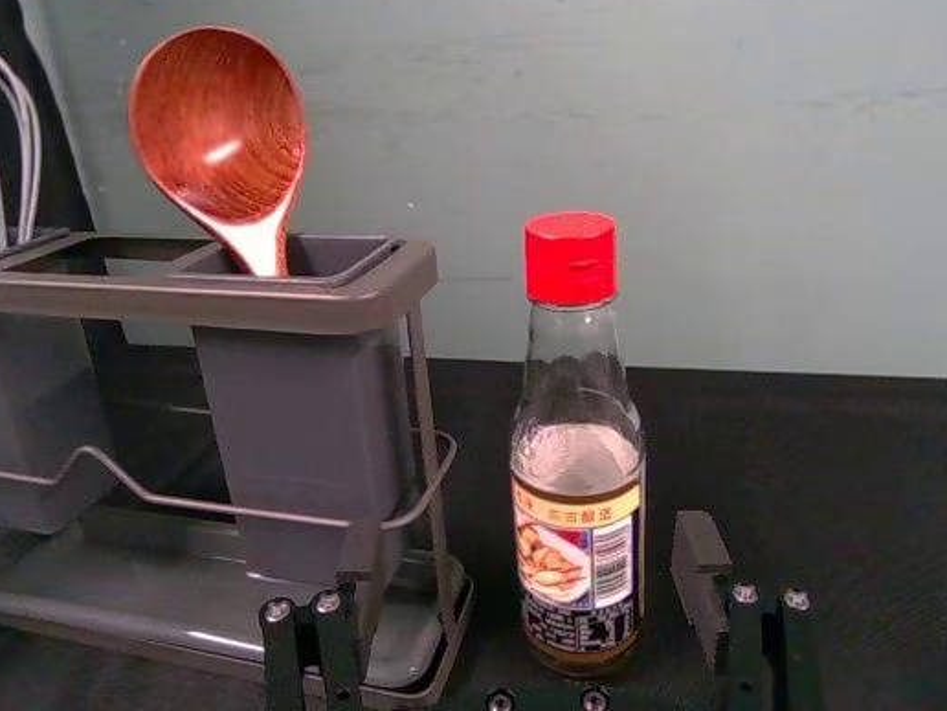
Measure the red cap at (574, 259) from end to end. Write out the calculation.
Physical size ≈ 2.7 cm
Opposite edges: (527, 259), (615, 259)
Apparent size = 615 − 527 = 88 px
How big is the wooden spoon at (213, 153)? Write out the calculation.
Physical size ≈ 6.9 cm
Opposite edges: (203, 225), (231, 30)
Apparent size = √((231 − 203)² + (225 − 30)²) = 197 px
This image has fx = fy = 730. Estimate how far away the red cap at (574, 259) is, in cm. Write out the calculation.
Distance = focal length × physical size ÷ apparent size = 730 × 2.7 ÷ 88 = 22.4 cm
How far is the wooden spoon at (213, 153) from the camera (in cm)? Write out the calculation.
Distance = focal length × physical size ÷ apparent size = 730 × 6.9 ÷ 197 = 25.6 cm
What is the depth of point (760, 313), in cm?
78.1
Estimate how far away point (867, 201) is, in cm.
71.5
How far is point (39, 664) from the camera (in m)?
0.289
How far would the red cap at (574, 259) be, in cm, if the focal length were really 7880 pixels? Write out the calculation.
Distance = focal length × physical size ÷ apparent size = 7880 × 2.7 ÷ 88 = 241.8 cm
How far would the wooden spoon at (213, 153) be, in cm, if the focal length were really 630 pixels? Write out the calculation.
Distance = focal length × physical size ÷ apparent size = 630 × 6.9 ÷ 197 = 22.1 cm
